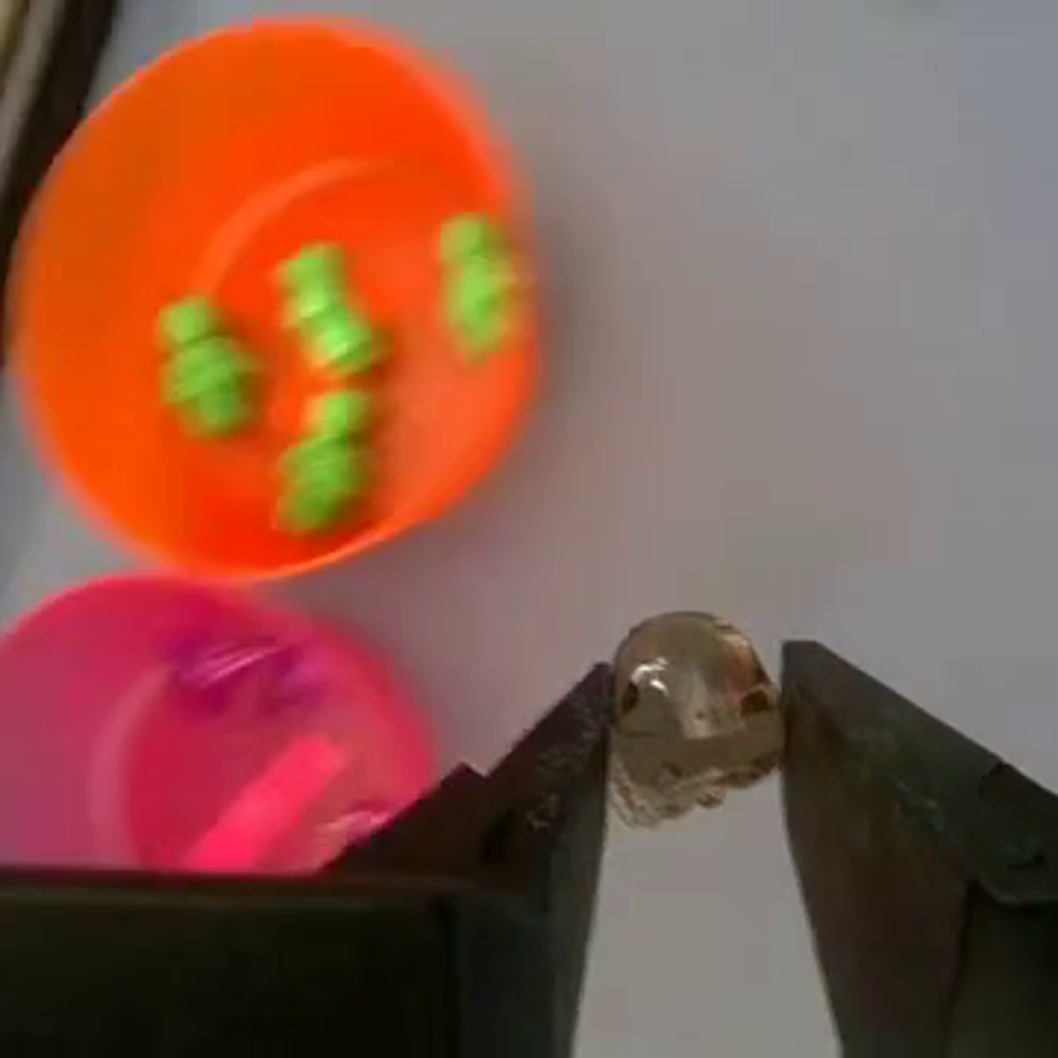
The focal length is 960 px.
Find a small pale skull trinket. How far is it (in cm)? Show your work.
Position in the image: (689, 706)
Edge pixels: (696, 612), (696, 809)
Apparent size = 809 − 612 = 197 px
Actual size ≈ 2.1 cm
Depth = focal length × actual size / apparent size = 960 × 2.1 / 197 = 10.2 cm
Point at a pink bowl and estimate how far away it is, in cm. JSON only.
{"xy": [171, 747], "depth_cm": 24.3}
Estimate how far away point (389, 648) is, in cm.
23.3
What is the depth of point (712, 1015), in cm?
20.9
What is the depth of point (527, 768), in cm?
7.5
